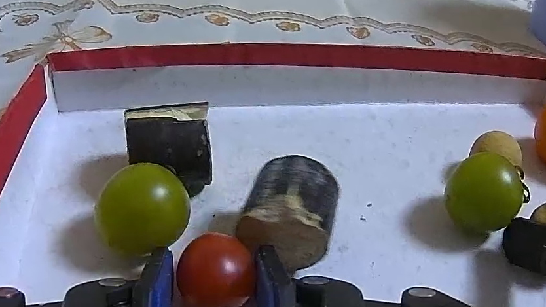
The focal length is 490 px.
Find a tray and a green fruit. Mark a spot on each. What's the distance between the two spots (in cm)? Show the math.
Tray: pixel (390, 118), depth: about 25.3 cm
Green fruit: pixel (143, 207), depth: about 16.1 cm
Gap across the image: about 12.4 cm
Depth gap = 25.3 - 16.1 = 9.2 cm
Distance = sqrt(gap across the image^2 + depth gap^2) = sqrt(12.4^2 + 9.2^2) = 15.4 cm
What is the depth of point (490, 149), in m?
0.20
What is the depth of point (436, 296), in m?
0.09
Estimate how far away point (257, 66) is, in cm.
24.7
